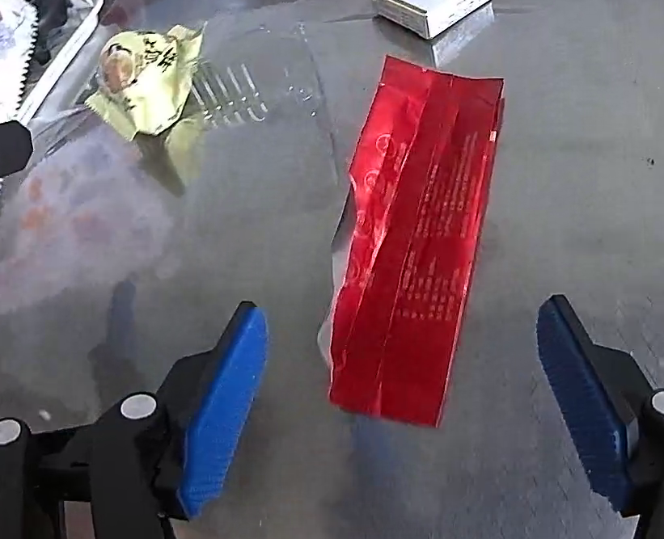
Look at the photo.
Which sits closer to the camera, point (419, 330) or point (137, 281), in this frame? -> It's point (419, 330).
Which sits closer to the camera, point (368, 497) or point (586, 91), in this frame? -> It's point (368, 497).
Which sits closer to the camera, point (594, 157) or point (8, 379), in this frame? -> It's point (594, 157).
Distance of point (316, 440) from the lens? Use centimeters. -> Roughly 15.8 centimeters.
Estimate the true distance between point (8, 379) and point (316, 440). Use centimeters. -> roughly 17.0 centimeters
